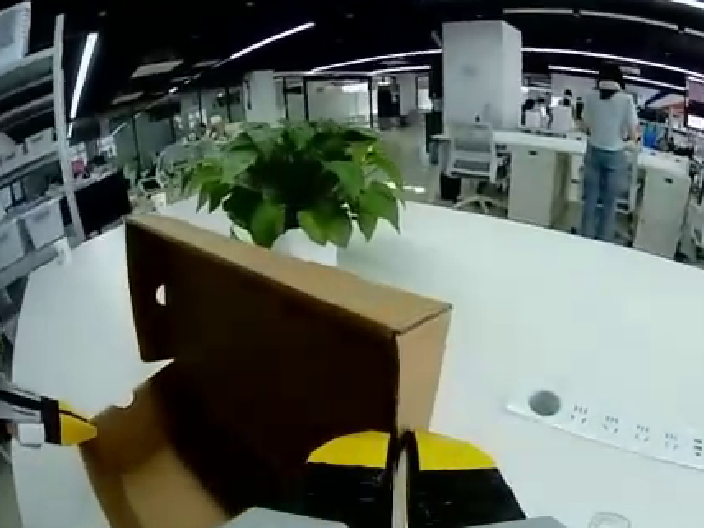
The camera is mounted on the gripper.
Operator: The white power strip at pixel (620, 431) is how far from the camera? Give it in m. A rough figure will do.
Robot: roughly 0.27 m
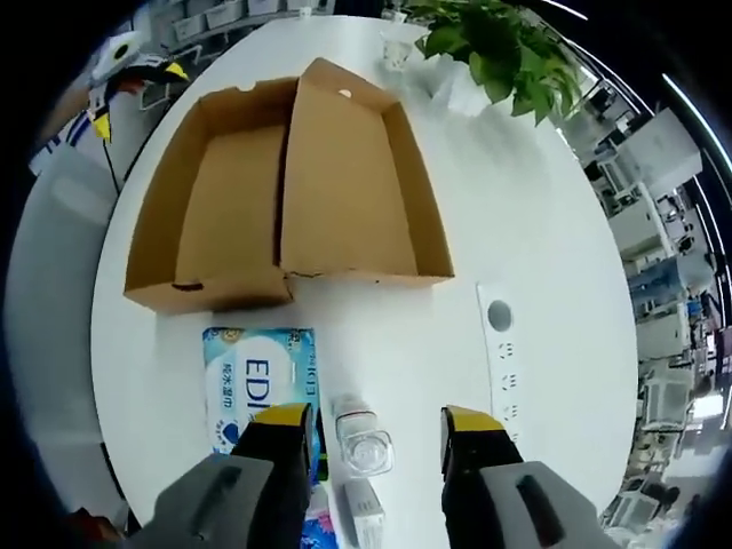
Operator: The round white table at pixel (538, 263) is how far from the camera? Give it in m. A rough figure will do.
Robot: roughly 0.32 m
